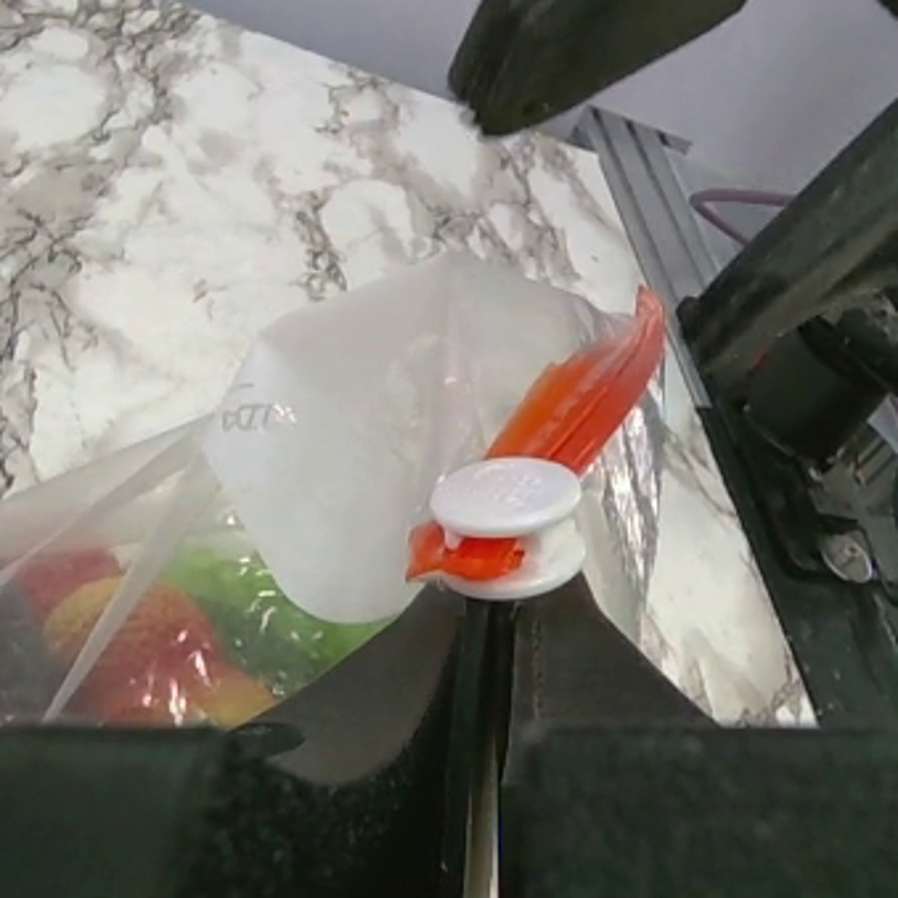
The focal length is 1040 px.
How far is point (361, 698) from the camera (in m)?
0.08
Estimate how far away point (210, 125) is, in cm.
51.9
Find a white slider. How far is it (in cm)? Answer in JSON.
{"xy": [525, 499], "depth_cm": 11.5}
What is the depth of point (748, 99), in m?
0.76
